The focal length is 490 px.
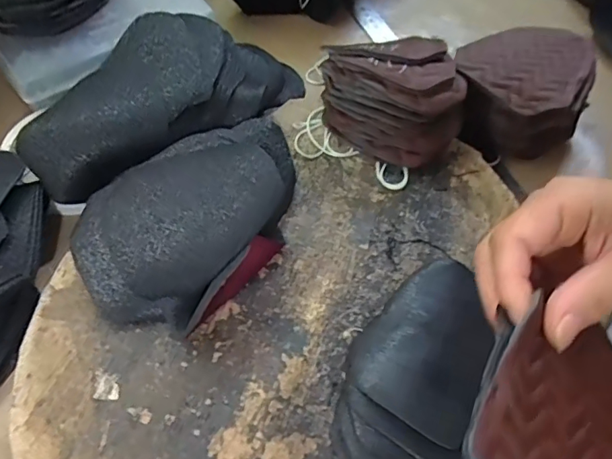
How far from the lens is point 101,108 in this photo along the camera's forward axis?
0.997 ft

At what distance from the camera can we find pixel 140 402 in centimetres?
26.4

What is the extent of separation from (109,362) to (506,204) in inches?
11.18

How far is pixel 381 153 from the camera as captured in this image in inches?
14.09

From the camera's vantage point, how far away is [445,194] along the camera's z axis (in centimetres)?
36.0

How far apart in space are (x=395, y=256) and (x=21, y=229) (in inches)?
9.03

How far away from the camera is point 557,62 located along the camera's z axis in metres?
0.36

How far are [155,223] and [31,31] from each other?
17.6 cm

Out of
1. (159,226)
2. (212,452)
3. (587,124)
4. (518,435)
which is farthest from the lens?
(587,124)

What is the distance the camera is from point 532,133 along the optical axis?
1.187 ft

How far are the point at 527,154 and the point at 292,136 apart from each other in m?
0.18

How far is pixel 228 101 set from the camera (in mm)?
338

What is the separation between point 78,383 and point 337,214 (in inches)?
7.38

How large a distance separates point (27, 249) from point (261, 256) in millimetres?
135

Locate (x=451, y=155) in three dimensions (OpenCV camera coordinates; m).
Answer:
(0.112, -0.057, 0.381)

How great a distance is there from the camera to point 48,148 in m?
0.29

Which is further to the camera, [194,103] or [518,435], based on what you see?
[194,103]

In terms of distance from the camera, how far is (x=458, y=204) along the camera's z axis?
355mm

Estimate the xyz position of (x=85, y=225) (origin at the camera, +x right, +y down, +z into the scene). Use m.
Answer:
(-0.133, -0.002, 0.297)

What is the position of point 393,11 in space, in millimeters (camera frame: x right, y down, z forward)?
(84, -209, 473)

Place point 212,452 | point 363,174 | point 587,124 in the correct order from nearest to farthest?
point 212,452, point 363,174, point 587,124

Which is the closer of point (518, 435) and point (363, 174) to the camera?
point (518, 435)

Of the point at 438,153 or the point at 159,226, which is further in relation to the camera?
the point at 438,153
